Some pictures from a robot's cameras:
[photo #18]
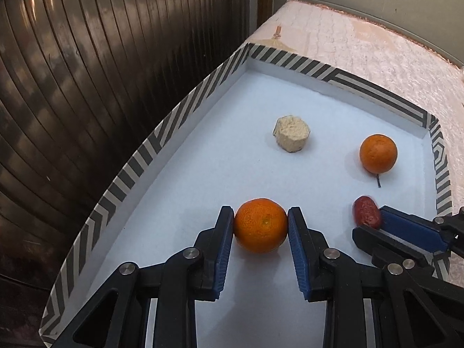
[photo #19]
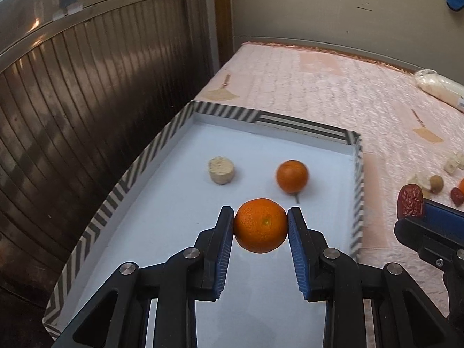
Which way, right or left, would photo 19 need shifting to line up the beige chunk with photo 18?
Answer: right
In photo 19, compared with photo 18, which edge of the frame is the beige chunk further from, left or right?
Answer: right
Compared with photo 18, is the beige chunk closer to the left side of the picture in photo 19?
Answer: yes
